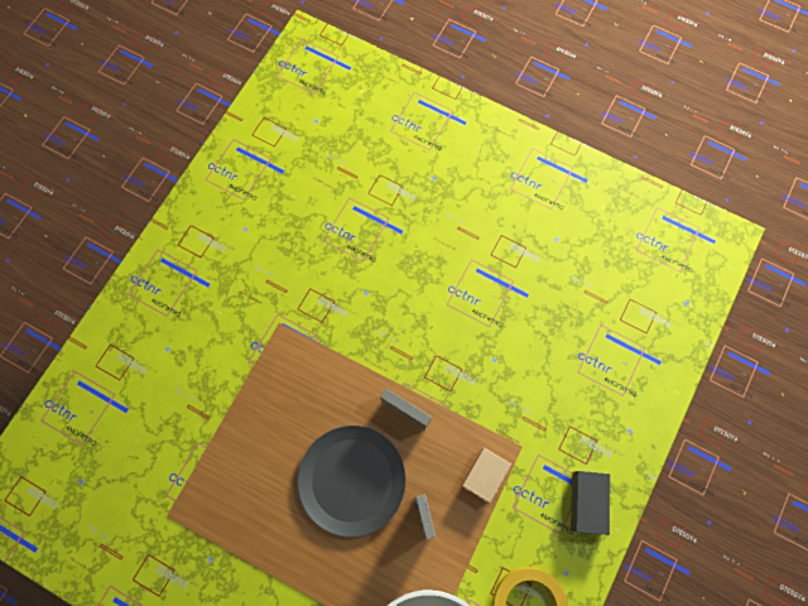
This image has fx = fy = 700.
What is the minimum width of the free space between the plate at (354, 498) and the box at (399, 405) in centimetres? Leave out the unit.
4.2
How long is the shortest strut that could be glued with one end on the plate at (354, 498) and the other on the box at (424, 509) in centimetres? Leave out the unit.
1.7
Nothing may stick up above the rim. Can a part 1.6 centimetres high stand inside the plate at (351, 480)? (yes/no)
no
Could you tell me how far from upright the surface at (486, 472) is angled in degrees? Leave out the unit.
90
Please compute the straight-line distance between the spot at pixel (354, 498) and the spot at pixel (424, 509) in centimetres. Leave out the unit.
15.2
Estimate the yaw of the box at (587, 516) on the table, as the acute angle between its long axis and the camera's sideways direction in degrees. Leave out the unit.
84
